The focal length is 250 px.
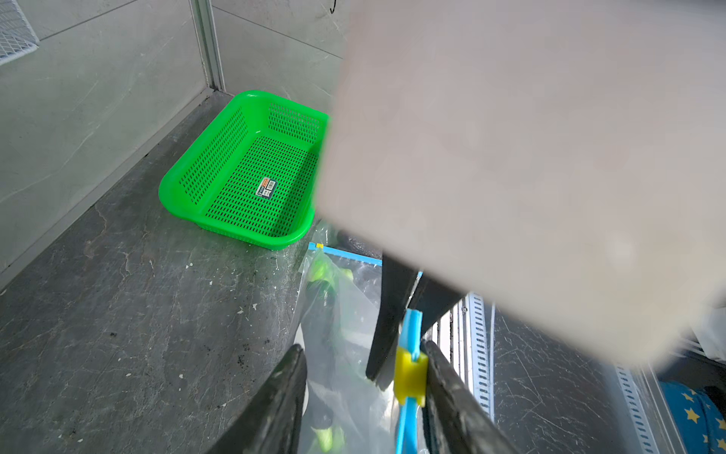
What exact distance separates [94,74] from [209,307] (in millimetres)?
441

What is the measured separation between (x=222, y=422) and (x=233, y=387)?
0.136 ft

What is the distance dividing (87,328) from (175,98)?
519 millimetres

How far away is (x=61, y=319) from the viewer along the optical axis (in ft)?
1.252

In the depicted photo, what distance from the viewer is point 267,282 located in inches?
19.28

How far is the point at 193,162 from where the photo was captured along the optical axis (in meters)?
0.489

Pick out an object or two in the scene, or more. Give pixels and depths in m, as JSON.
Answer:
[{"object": "yellow slider", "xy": [411, 373], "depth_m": 0.083}, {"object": "small orange-and-dark sticker", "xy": [267, 187], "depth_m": 0.599}, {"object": "green basket", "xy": [211, 160], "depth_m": 0.540}]

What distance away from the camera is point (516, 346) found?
1.826 feet

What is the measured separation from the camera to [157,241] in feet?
1.567

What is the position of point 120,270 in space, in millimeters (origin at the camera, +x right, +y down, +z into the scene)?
(-416, 86, 435)

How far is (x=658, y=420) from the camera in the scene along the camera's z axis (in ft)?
1.816

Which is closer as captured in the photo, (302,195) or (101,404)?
(101,404)

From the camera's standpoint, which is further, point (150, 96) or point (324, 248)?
point (150, 96)

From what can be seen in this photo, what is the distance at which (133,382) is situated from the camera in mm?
366

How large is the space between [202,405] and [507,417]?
0.526 meters

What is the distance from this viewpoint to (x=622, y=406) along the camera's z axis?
0.549 m

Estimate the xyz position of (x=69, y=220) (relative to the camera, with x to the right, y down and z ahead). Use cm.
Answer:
(-52.8, 0.6, 45.6)
